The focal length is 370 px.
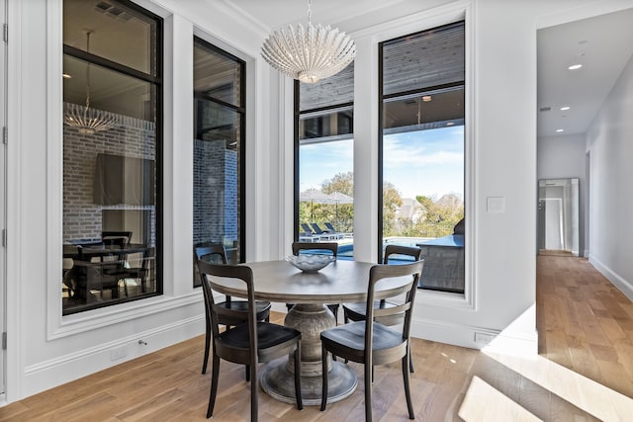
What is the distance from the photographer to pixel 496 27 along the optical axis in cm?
307

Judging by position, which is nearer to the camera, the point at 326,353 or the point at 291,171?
the point at 326,353

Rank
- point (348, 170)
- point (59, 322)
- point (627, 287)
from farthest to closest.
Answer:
point (627, 287), point (348, 170), point (59, 322)

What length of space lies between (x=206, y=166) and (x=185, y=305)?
138 cm

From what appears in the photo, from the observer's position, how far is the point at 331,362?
8.52ft

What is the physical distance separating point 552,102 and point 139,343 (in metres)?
7.61

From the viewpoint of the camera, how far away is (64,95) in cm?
262

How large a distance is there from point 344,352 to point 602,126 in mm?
7559

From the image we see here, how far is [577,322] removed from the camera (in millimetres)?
3799

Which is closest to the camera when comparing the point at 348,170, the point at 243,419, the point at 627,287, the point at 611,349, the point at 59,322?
the point at 243,419

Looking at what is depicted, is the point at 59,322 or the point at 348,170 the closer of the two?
the point at 59,322

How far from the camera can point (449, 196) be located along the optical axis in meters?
3.52

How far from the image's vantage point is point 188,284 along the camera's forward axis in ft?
11.1

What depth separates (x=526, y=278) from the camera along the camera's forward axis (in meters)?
2.99

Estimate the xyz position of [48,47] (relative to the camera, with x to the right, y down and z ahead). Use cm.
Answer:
(-175, -107, 239)

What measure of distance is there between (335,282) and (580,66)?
5.33 metres

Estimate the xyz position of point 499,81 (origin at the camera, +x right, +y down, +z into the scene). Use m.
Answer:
(1.53, -1.08, 3.06)

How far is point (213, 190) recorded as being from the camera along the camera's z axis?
3826 millimetres

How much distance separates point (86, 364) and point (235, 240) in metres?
1.86

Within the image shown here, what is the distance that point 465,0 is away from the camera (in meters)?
3.17

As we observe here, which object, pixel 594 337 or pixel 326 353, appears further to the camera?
pixel 594 337

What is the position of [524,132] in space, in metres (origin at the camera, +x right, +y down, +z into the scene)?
(1.70, -0.64, 2.98)

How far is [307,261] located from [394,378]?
1018 mm
